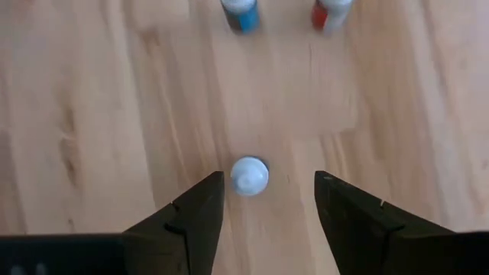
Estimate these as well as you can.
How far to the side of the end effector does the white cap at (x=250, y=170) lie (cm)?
left 1.0 cm
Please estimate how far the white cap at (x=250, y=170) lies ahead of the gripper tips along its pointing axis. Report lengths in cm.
1.3 cm
